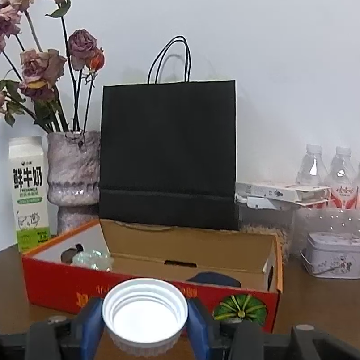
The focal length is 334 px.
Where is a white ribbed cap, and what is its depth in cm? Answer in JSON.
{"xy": [144, 313], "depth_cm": 12.9}
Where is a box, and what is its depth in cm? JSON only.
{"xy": [72, 284], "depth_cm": 40.8}
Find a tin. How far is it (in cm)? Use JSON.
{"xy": [333, 255], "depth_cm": 50.9}
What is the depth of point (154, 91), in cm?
56.9
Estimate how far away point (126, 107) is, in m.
0.591
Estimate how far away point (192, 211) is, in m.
0.591
